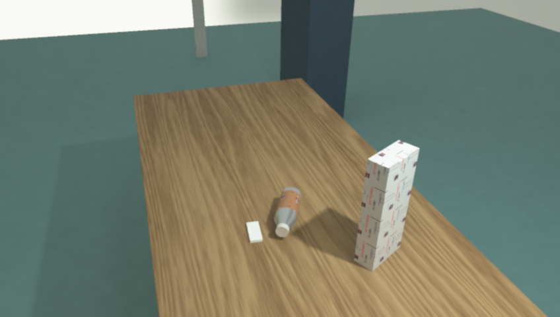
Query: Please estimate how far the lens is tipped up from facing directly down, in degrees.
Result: 59 deg
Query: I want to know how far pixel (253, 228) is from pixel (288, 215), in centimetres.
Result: 9.1 centimeters
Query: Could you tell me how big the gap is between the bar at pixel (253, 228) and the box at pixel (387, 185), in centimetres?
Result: 21.0 centimeters
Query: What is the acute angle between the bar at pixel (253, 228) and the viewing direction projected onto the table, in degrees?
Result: 12 deg
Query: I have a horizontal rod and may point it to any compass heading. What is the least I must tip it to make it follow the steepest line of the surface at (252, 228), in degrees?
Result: 0 deg
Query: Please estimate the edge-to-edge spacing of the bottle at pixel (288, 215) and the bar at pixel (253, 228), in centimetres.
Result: 3.4 centimeters
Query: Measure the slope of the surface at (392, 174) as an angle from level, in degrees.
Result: 90 deg
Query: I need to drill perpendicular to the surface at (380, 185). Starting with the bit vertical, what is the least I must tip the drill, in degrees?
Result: 90 deg
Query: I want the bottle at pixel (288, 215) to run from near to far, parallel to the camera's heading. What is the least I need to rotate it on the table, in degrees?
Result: 9 deg
